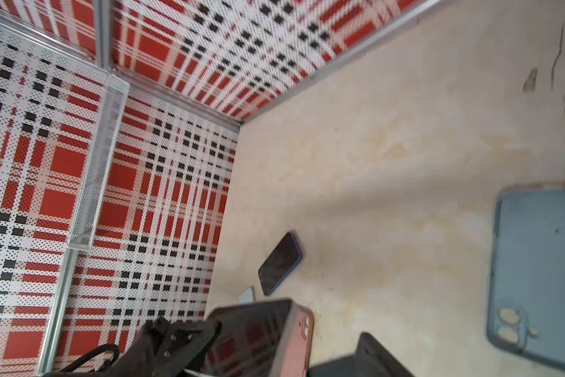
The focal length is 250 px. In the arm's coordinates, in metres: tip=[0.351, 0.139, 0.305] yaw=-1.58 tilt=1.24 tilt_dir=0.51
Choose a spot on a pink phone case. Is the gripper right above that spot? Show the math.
Pink phone case: pixel (296, 357)
Where the gripper would land: (494, 350)
Offset right in the picture ≈ -0.292 m
Offset up in the picture ≈ -0.007 m
Picture right, in the arm's axes = (cos(yaw), sin(yaw)) = (cos(-1.58), sin(-1.58)) = (-0.009, -1.000)
Picture up, in the arm's axes = (-sin(yaw), cos(yaw)) = (1.000, -0.009)
Move = offset right × picture right + offset up × picture up = -0.292 × (-0.009, -1.000) + (-0.007) × (1.000, -0.009) = (-0.004, 0.292) m
New position = tip + move = (0.351, 0.139) + (-0.004, 0.292) = (0.347, 0.431) m
Length of the move = √((-0.004)² + 0.292²) = 0.292 m
Lined up (within 0.02 m)? 0.292 ≥ 0.02, so no
